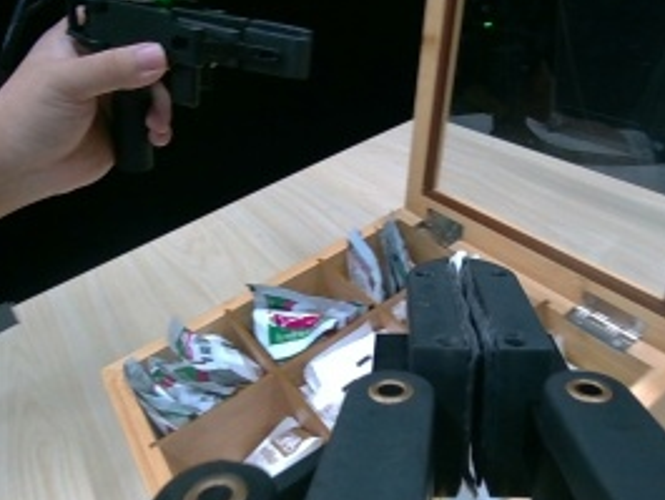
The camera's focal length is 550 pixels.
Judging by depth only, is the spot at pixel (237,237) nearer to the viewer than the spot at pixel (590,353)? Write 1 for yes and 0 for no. 0
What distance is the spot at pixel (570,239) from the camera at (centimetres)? Somewhere near 29.9 centimeters.
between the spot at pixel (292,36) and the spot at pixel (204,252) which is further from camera The spot at pixel (204,252) sits farther back.
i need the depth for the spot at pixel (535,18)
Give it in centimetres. Estimated at 29.3 centimeters.
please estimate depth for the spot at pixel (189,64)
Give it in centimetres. It's 32.6 centimeters away.
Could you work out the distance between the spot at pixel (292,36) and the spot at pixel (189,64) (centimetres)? I get 6.5 centimeters.
